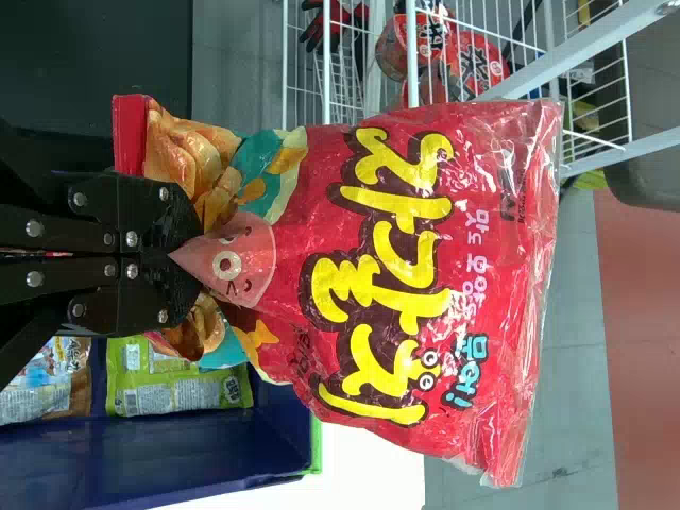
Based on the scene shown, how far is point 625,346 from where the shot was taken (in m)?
1.681

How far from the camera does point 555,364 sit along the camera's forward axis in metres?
1.562

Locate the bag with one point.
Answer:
[393,275]
